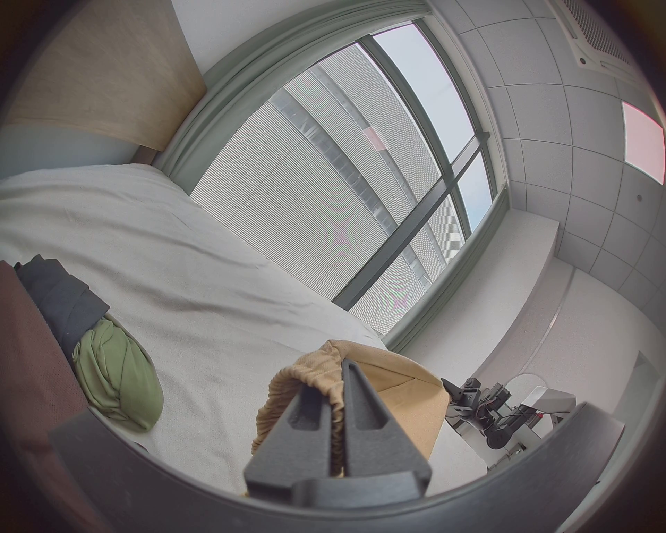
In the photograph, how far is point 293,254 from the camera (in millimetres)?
1246

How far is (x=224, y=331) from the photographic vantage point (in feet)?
1.09

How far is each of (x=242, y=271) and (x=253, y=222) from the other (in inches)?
20.72

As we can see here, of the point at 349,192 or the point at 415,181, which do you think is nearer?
the point at 349,192

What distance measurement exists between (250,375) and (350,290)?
4.162 feet

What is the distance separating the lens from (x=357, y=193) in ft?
4.12

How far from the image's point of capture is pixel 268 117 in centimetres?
83.0

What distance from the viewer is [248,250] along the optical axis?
0.86 metres

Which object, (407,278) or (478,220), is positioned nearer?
(407,278)

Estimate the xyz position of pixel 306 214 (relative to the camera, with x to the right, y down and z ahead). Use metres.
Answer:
(-0.176, -0.350, 1.170)

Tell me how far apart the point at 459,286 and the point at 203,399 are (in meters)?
2.46

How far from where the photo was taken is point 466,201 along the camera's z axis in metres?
1.72

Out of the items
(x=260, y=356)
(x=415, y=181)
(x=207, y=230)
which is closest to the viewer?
(x=260, y=356)

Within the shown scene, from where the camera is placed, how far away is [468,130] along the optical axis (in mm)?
1441

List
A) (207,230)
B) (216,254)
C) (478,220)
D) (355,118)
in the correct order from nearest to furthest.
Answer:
1. (216,254)
2. (207,230)
3. (355,118)
4. (478,220)

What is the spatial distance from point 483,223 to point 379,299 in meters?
1.60

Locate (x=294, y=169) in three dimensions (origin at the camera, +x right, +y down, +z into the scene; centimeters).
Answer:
(-23.9, -60.4, 102.1)

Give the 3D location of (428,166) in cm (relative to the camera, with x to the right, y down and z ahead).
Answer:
(89.7, -93.9, 142.4)

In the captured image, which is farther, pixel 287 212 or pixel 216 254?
pixel 287 212

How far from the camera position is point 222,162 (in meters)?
0.83

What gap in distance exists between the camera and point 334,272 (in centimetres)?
146.0

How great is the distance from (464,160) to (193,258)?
229.0 cm

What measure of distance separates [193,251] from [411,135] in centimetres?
169.7
